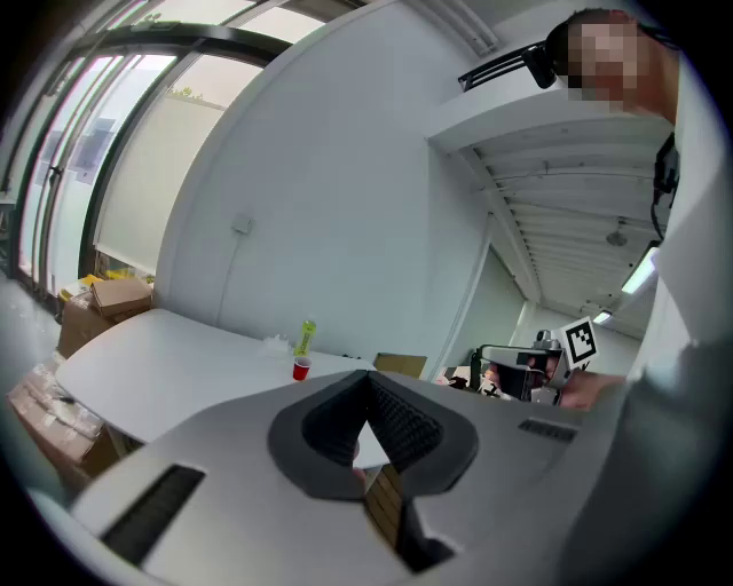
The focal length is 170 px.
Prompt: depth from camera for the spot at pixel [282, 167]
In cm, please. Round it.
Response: 68 centimeters

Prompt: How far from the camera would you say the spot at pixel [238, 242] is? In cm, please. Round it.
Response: 68 centimeters

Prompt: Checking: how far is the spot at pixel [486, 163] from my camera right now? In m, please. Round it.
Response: 1.21 meters

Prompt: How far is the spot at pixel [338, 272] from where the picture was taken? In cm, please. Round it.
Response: 96 centimeters

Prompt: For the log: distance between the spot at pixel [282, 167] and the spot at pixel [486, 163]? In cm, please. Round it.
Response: 172 centimeters

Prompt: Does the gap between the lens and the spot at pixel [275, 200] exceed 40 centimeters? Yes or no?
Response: yes

